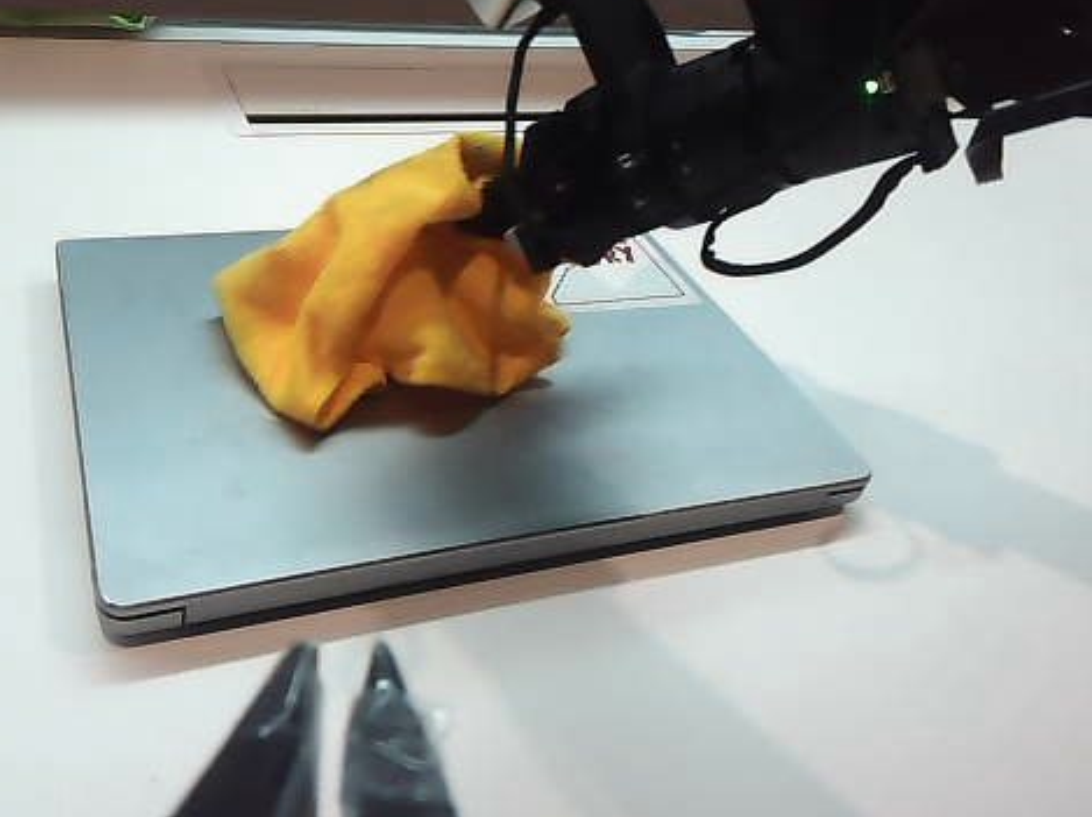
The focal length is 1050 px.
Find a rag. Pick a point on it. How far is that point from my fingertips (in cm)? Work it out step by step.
Where the fingertips would meet: at (342, 687), depth ≈ 9.5 cm
Rag: at (383, 308), depth ≈ 43.4 cm
Forward = object depth − fingertip depth = 43.4 − 9.5 = 33.9 cm
Right of the fingertips ≈ -1.7 cm
Down from the fingertips ≈ -1.9 cm
Straight-line distance = √(forward² + right² + down²) = √(33.9² + (-1.7)² + (-1.9)²) = 34.0 cm
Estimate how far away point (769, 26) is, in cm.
35.1
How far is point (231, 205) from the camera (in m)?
0.599
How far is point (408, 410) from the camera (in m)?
0.443
